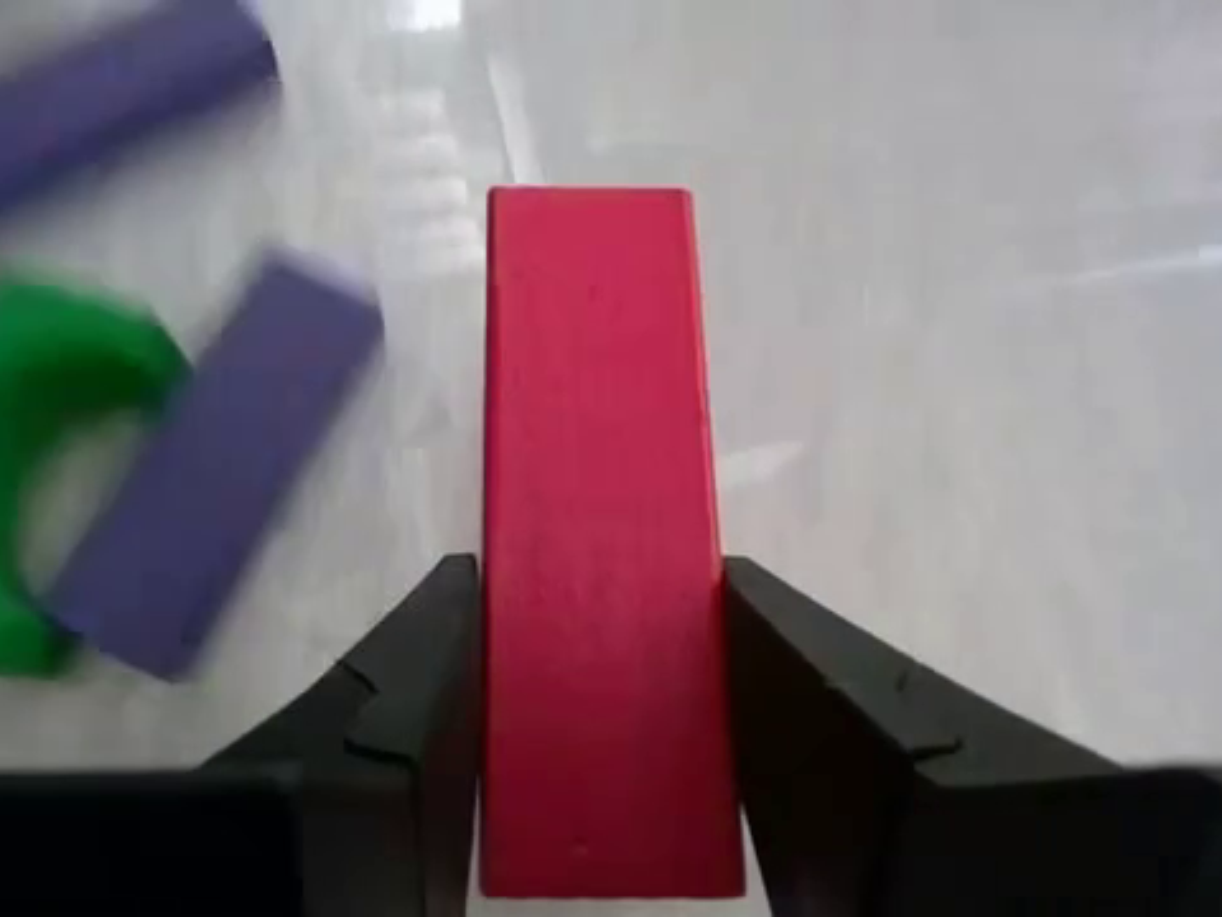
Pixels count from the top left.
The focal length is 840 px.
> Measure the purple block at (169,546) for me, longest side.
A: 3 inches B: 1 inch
A
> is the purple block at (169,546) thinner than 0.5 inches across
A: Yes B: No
B
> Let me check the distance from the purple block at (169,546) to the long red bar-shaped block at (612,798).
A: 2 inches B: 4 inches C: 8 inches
B
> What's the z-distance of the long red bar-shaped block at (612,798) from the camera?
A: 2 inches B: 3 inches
B
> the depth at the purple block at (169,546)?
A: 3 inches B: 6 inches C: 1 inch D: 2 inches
B
